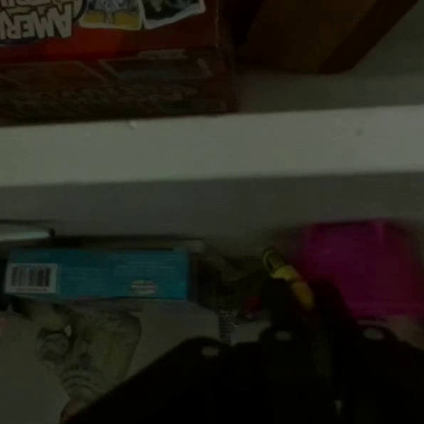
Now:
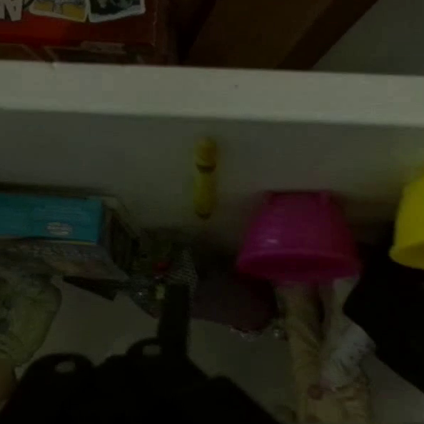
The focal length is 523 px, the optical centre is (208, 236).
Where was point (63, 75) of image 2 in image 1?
[143, 134]
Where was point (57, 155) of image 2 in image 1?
[138, 213]
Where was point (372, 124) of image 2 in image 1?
out of view
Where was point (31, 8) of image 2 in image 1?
[81, 21]
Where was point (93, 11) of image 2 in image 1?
[148, 16]
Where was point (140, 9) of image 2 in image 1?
[200, 8]
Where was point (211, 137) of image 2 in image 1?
[324, 189]
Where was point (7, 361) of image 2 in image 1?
[92, 397]
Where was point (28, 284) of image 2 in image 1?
[106, 319]
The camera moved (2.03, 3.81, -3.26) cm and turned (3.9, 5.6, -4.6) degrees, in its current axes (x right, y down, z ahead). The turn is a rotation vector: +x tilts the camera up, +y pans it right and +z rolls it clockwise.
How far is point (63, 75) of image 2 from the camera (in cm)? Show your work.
Same point in image 1: (143, 134)
Lens distortion: small
With the camera's turn undone = (143, 134) rotated by (-3.9, -5.6, 4.6) degrees = (98, 162)
Shift in y = 162 − 75 = 87 px
Pixels from centre = 162 − 236 = -74 px
Depth = (focal length × move down − pixels from centre × move ahead) ÷ shift = (523 × 3.81 − (-74) × (-3.26)) ÷ 87 = (1992.63 − 241.24) ÷ 87 = 1751.39 ÷ 87 = 20.1 cm
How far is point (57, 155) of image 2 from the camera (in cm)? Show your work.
Same point in image 1: (138, 213)
Lens distortion: small
With the camera's turn undone = (138, 213) rotated by (-3.9, -5.6, 4.6) degrees = (86, 241)
Shift in y = 241 − 155 = 86 px
Pixels from centre = 241 − 236 = 5 px
Depth = (focal length × move down − pixels from centre × move ahead) ÷ shift = (523 × 3.81 − 5 × (-3.26)) ÷ 86 = (1992.63 − (-16.3)) ÷ 86 = 2008.93 ÷ 86 = 23.4 cm
